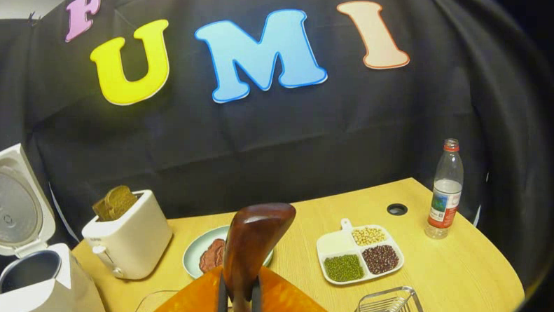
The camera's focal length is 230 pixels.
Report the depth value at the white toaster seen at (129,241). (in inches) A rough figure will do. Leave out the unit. 14
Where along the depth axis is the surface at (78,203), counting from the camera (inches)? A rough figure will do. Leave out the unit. 28
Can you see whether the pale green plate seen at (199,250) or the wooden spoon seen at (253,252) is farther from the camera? pale green plate
